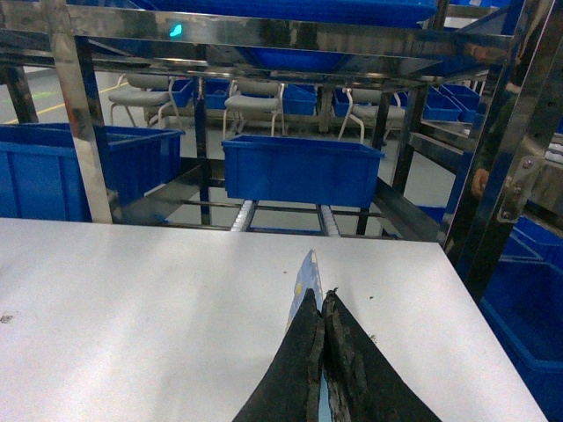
**Question:** What's the distance to the spot at (184,310) from the camera position?
**Answer:** roughly 47.4 cm

**Question:** Report the depth value at the spot at (164,345).
**Answer:** roughly 42.2 cm

**Question:** please estimate depth for the spot at (212,299)
**Answer:** roughly 49.6 cm

**Question:** distance the spot at (216,392) and the spot at (212,299)
**Answer:** roughly 14.7 cm

